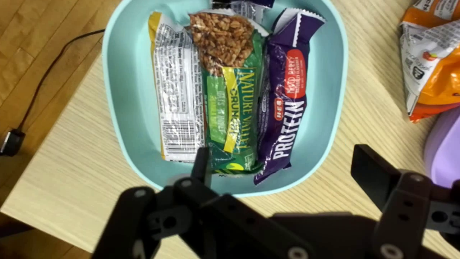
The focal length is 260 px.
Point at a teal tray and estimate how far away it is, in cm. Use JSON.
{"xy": [127, 59], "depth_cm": 21.3}
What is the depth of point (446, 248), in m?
0.34
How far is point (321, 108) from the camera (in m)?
0.24
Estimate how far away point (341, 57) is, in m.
0.20
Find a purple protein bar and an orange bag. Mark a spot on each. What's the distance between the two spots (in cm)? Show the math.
Purple protein bar: pixel (283, 101), depth: about 20.9 cm
Orange bag: pixel (430, 38), depth: about 19.9 cm
Gap in the image plane: about 11.8 cm
Depth gap = 20.9 - 19.9 = 1.0 cm
Total distance = sqrt(gap in the image plane^2 + depth gap^2) = sqrt(11.8^2 + 1.0^2) = 11.8 cm
